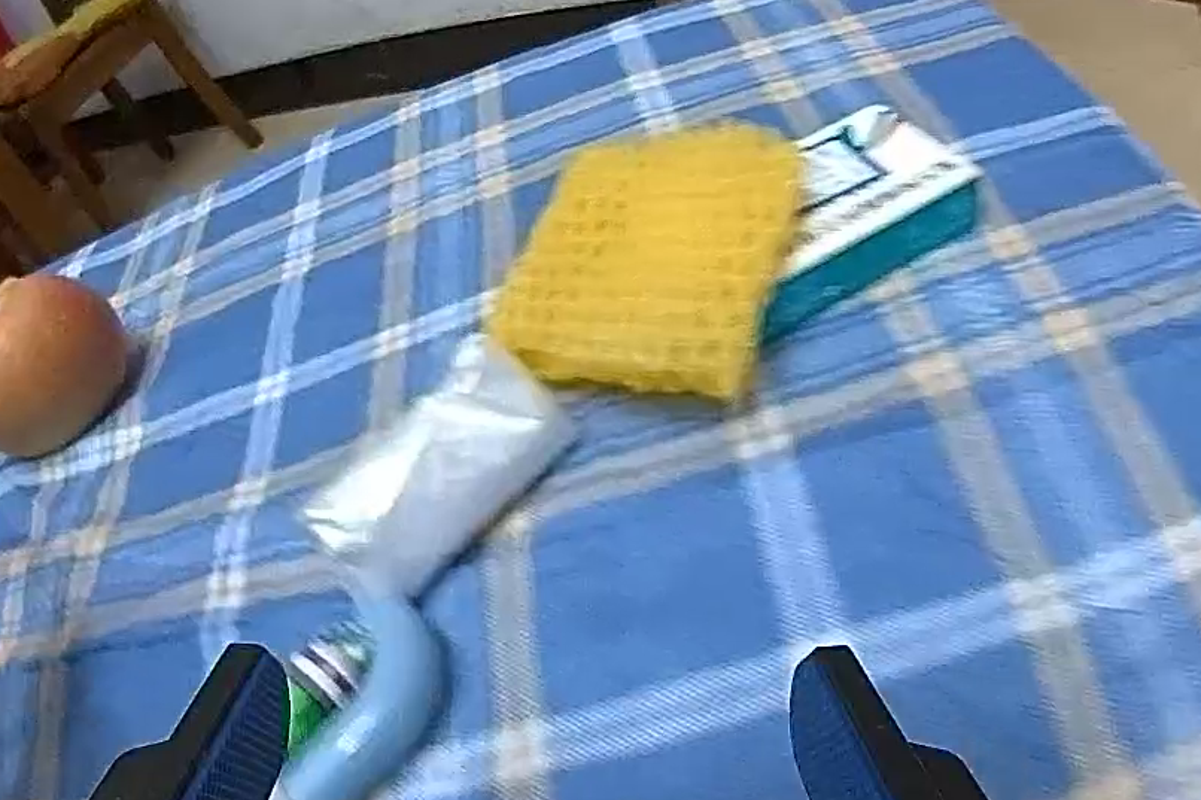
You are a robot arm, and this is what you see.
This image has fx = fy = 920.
How wide is the silvery wrapper near (447,467) where the fingers would close on it? [millimetres] A rough figure will do.
=> 34 mm.
Need the farther of the squeezed blue tube near (364,742) and the silvery wrapper near (447,467) from the camera.
=> The silvery wrapper.
Quick question, how long is the silvery wrapper near (447,467)? [millimetres] A rough figure will do.
=> 65 mm.
